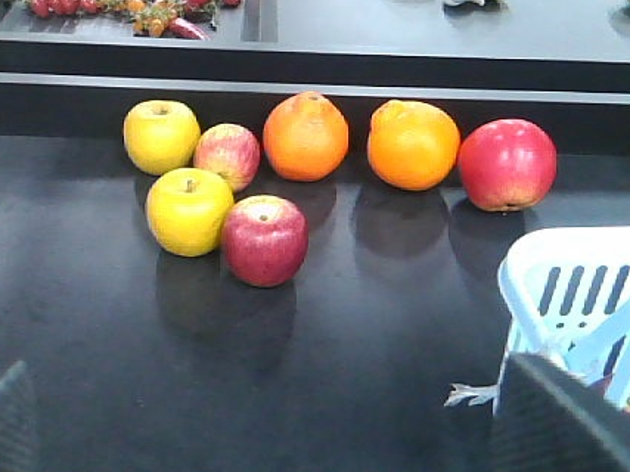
<question>Check which of the spot at (583, 363) and the spot at (415, 33) is farther from the camera.</question>
<answer>the spot at (415, 33)</answer>
<question>Give the depth of the spot at (239, 360) relative to the camera. I need it in cm.</question>
<answer>57.4 centimeters</answer>
<question>How far into the scene is the spot at (517, 344), counting from the camera? I need it in cm.</question>
<answer>47.5 centimeters</answer>
<question>Which lies at the greater depth: the spot at (406, 109) or the spot at (469, 384)?</question>
<answer>the spot at (406, 109)</answer>
<question>i need the depth for the spot at (222, 320)
I need it in cm.</question>
<answer>60.6 centimeters</answer>
<question>Calculate the distance from the spot at (415, 33) to the spot at (239, 360). I need it in cm.</question>
<answer>68.4 centimeters</answer>
<question>Roughly how far is the spot at (517, 344) from the spot at (406, 109) in the actual scene? I need it in cm.</question>
<answer>32.9 centimeters</answer>
<question>need distance the spot at (469, 384) to the spot at (583, 363)
I need it in cm.</question>
<answer>19.7 centimeters</answer>
